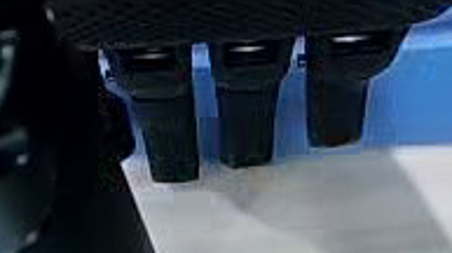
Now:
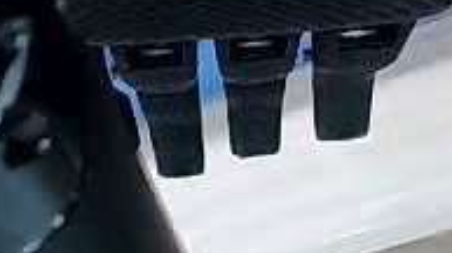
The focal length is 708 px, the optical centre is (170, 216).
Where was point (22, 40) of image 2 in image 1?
on the gripper
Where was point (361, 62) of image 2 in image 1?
on the gripper
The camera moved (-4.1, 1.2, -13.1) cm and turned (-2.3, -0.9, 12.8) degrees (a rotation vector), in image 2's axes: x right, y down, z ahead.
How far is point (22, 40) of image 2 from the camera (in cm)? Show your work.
Match in image 1: it moves with the camera, so can't triangulate
Depth by eye ≈ 5.7 cm
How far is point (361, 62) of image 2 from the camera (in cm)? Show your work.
Match in image 1: it moves with the camera, so can't triangulate
Depth by eye ≈ 12.8 cm
